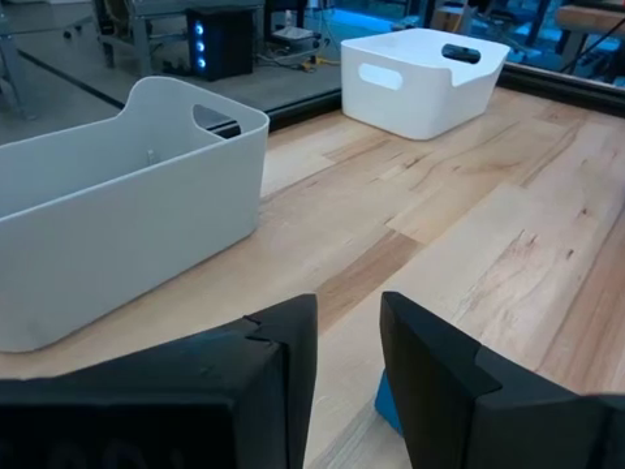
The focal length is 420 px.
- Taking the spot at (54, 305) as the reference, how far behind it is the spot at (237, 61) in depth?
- 307.8 cm
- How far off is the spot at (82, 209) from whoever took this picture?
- 19.0 cm
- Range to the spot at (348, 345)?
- 23.1 cm
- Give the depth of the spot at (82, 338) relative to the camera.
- 22.2 cm
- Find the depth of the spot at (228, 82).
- 319.2 cm
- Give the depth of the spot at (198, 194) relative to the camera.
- 24.3 cm
